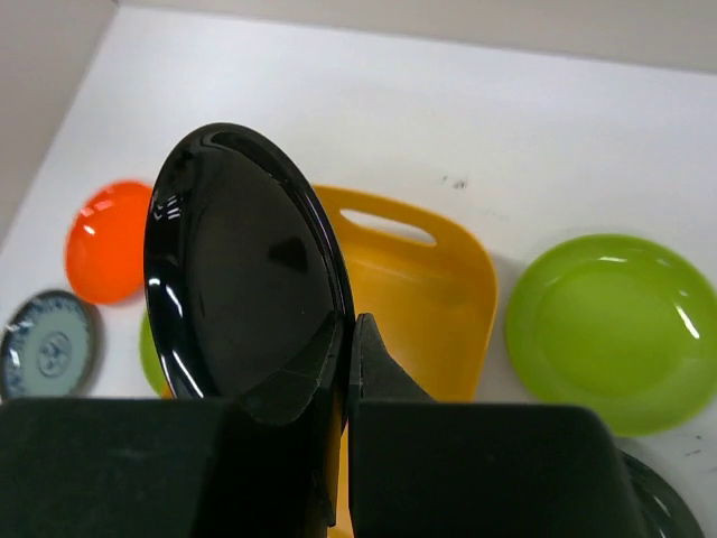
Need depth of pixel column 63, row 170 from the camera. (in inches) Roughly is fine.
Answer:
Maybe 23 in.
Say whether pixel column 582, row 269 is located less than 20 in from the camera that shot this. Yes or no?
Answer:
yes
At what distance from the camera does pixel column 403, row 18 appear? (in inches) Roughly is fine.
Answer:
17 in from the camera.
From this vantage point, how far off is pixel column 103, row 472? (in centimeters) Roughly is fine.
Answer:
About 3 cm from the camera.
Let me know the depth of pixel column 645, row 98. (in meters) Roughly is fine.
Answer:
Depth: 0.37 m.
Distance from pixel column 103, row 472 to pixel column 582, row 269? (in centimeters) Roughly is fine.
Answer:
38 cm
